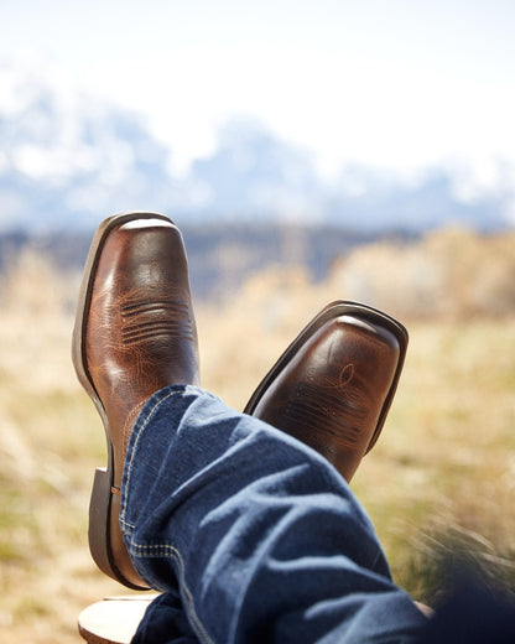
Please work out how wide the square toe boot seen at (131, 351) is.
11.2 cm

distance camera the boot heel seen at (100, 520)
81.1 cm

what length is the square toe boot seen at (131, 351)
32.8 cm

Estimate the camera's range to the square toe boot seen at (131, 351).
85.6 cm

